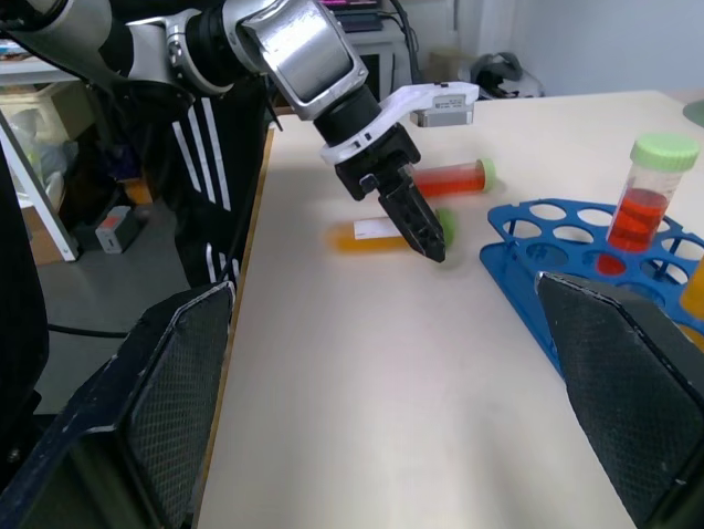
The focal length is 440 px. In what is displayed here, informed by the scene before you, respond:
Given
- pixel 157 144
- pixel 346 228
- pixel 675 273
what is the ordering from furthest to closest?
pixel 157 144 → pixel 346 228 → pixel 675 273

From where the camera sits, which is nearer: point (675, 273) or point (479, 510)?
point (479, 510)

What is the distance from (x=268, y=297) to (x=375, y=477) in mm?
169

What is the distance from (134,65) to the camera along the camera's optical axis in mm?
335

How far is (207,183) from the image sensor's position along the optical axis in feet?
2.704

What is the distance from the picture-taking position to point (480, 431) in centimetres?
25.3

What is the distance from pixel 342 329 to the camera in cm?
32.4

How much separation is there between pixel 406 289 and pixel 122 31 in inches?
11.55

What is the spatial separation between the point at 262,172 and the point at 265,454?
0.374 meters

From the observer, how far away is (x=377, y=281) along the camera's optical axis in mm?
361

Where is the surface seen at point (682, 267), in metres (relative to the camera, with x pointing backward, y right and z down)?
(-0.291, 0.221, 0.002)

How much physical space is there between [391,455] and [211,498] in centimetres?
10.0

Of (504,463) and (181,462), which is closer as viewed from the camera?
(181,462)

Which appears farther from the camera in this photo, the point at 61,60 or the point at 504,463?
the point at 61,60

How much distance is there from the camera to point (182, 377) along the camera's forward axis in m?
0.071

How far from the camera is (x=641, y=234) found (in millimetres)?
296

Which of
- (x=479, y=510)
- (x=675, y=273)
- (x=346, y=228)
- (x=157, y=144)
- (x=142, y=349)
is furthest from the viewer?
(x=157, y=144)

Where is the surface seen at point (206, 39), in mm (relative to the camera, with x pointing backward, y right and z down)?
(-328, -111, -172)

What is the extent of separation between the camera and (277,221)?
1.451 feet

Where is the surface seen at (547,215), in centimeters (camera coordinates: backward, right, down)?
(-41.5, 18.6, -4.7)

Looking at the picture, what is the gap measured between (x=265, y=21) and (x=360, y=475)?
0.928 ft

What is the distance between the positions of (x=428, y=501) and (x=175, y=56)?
14.05 inches

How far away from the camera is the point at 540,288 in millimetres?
102
